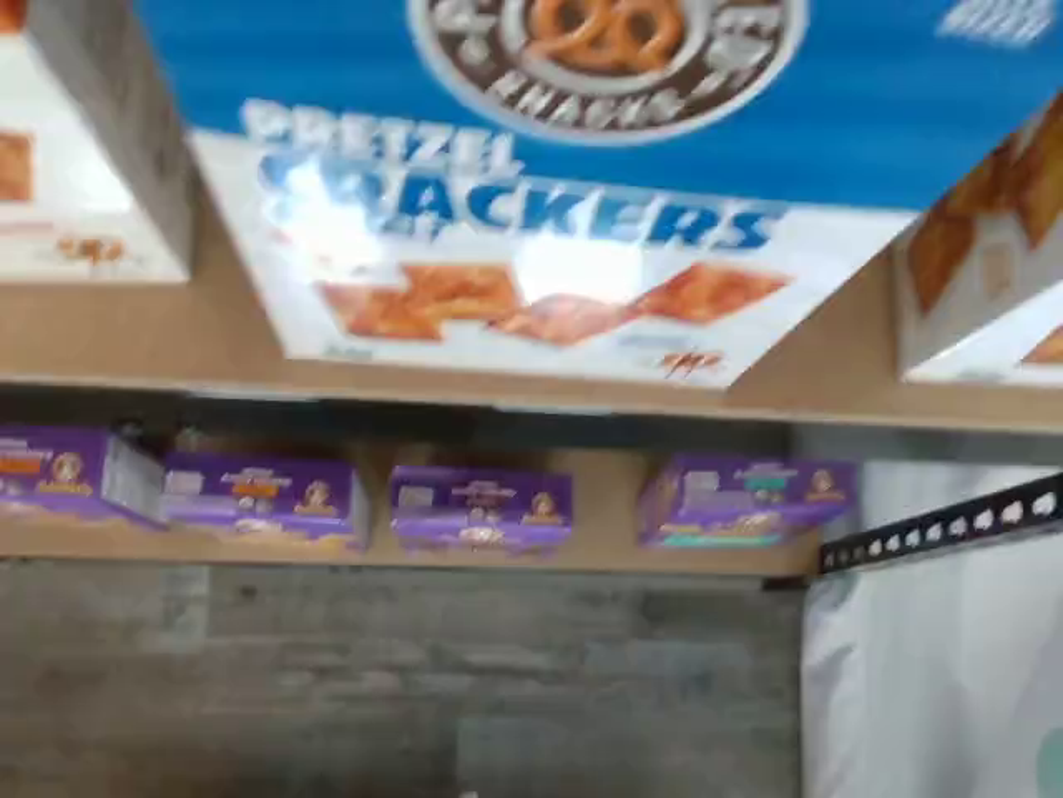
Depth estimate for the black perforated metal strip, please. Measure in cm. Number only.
63.7
